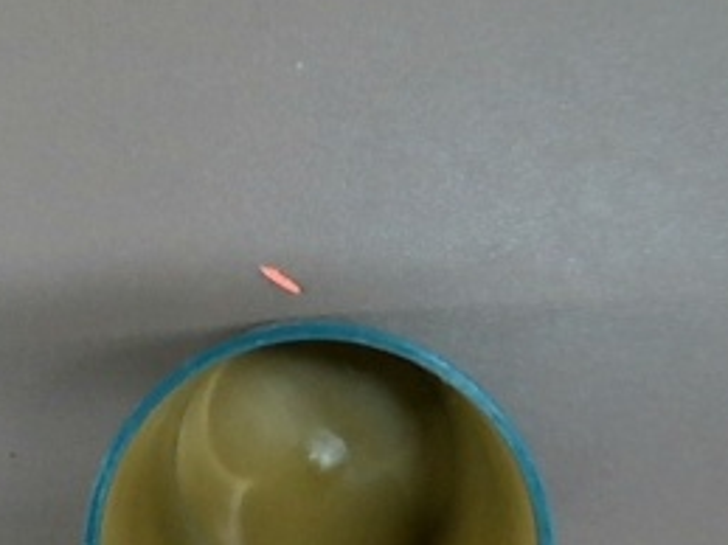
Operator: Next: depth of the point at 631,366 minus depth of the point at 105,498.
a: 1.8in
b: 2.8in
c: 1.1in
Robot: b: 2.8in
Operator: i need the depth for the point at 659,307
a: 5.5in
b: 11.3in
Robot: b: 11.3in
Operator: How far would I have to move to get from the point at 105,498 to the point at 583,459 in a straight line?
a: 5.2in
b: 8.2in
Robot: a: 5.2in
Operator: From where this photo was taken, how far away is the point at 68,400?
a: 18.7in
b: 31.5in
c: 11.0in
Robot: c: 11.0in
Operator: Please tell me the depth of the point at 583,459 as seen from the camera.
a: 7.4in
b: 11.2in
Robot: b: 11.2in
